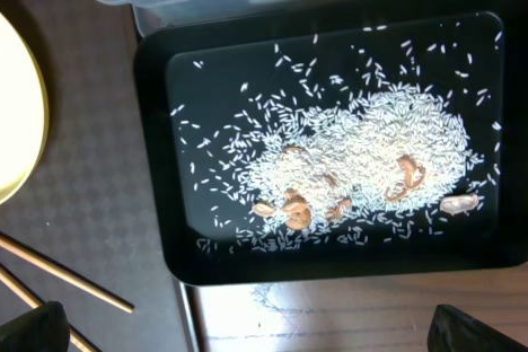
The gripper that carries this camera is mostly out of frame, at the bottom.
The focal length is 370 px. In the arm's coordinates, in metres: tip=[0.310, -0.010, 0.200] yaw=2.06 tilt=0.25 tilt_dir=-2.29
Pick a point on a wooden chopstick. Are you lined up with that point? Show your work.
Wooden chopstick: pixel (90, 350)
Spot straight below the gripper: (268, 195)
Gap right in the picture ≈ -0.167 m
Gap up in the picture ≈ -0.157 m
Picture right, in the arm's axes = (cos(yaw), sin(yaw)) = (cos(2.06), sin(2.06)) = (-0.470, 0.883)
Picture up, in the arm's axes = (-sin(yaw), cos(yaw)) = (-0.883, -0.470)
Move = gap right × picture right + gap up × picture up = -0.167 × (-0.470, 0.883) + (-0.157) × (-0.883, -0.470) = (0.217, -0.074) m
Goal = tip + move = (0.310, -0.010) + (0.217, -0.074) = (0.527, -0.084) m
Length of the move = √(0.217² + (-0.074)²) = 0.229 m
Lined up (within 0.02 m)? 0.229 ≥ 0.02, so no
